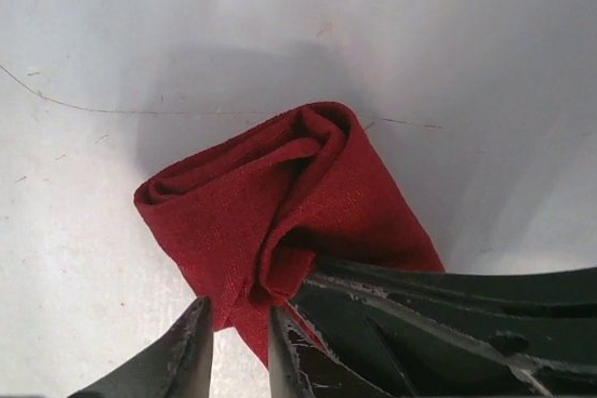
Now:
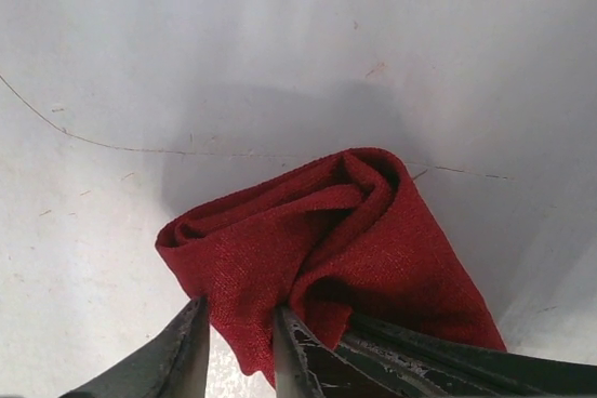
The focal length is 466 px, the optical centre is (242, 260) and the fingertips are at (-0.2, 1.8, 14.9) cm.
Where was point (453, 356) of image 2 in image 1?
[409, 280]
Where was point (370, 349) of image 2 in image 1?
[336, 282]
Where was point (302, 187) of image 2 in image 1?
[266, 141]
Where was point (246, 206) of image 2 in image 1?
[216, 161]
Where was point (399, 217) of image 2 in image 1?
[355, 160]
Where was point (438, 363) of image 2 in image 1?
[397, 287]
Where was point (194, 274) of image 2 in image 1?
[172, 231]
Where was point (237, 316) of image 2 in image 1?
[214, 274]
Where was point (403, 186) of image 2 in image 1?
[355, 133]
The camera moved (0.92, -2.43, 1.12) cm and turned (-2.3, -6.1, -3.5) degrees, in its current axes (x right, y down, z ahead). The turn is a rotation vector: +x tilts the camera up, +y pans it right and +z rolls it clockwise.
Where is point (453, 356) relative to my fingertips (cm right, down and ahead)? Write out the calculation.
Same point in image 1: (409, 280)
Lens distortion: small
With the camera's turn undone = (409, 280) rotated by (2.3, 6.1, 3.5) degrees = (466, 274)
Parallax in y = 274 - 356 = -82 px
Pixels from centre = 274 - 260 = 14 px
Depth = (focal length * move down - pixels from centre * move ahead) / parallax = (466 * (-2.43) - 14 * 1.12) / (-82) = (-1132.38 - 15.68) / (-82) = -1148.06 / (-82) = 14.0 cm
Right of the camera = (x - centre x) * depth / focal length = (453 - 242) * 14.0 / 466 = 6.3 cm
Down from the camera = (y - centre y) * depth / focal length = (356 - 260) * 14.0 / 466 = 2.9 cm
From the fingertips = (right, down, depth) - fingertips = (6.3, 2.9, 14.0) - (-0.2, 1.8, 14.9) = (6.5, 1.1, -0.9) cm
Between the fingers? no
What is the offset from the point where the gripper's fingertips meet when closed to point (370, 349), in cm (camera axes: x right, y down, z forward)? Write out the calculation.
Same point in image 1: (336, 282)
Lens distortion: small
With the camera's turn undone = (336, 282) rotated by (2.3, 6.1, 3.5) degrees = (388, 271)
Parallax in y = 271 - 349 = -78 px
Pixels from centre = 271 - 260 = 11 px
Depth = (focal length * move down - pixels from centre * move ahead) / parallax = (466 * (-2.43) - 11 * 1.12) / (-78) = (-1132.38 - 12.32) / (-78) = -1144.7 / (-78) = 14.7 cm
Right of the camera = (x - centre x) * depth / focal length = (370 - 242) * 14.7 / 466 = 4.0 cm
Down from the camera = (y - centre y) * depth / focal length = (349 - 260) * 14.7 / 466 = 2.8 cm
From the fingertips = (right, down, depth) - fingertips = (4.0, 2.8, 14.7) - (-0.2, 1.8, 14.9) = (4.2, 1.0, -0.2) cm
Between the fingers? maybe
